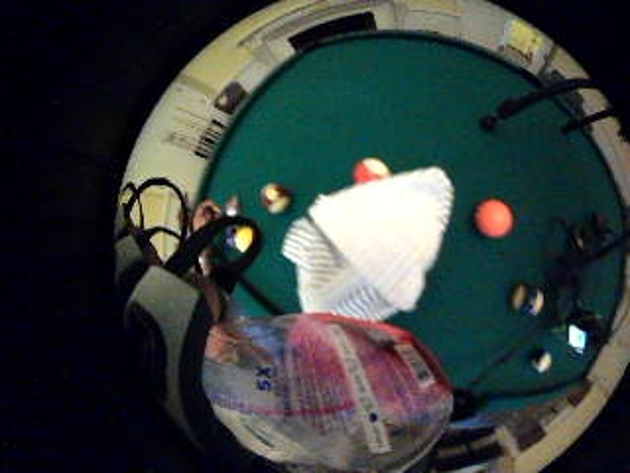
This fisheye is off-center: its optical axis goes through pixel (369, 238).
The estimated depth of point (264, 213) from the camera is 31.4 cm.
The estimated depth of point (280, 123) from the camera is 35.0 cm.
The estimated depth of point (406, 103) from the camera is 27.6 cm.
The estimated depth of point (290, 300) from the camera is 28.3 cm.
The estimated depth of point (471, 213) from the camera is 23.5 cm.
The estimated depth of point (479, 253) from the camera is 22.9 cm.
